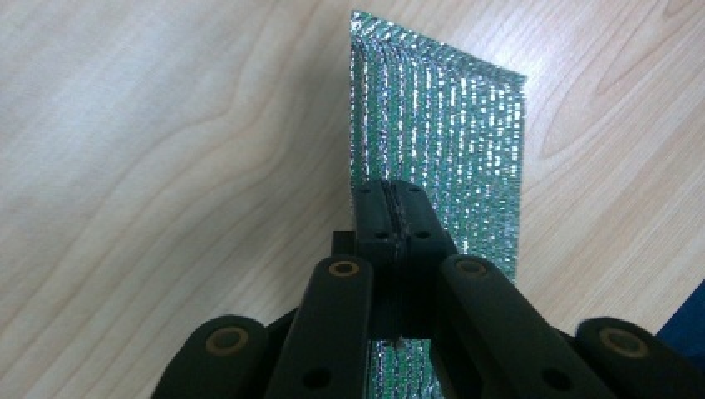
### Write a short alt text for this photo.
A black robot gripper over a shiny green ribbed pad on a pale wood-grain surface.

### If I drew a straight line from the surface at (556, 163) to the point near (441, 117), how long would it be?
approximately 7.4 cm

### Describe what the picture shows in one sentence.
A black two-fingered gripper reaches over a glittery green and silver rectangular piece lying on a light wood-grain surface.

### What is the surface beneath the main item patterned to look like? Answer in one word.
Wood

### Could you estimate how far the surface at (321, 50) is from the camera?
approximately 14.4 cm

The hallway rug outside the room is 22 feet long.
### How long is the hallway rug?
22 feet

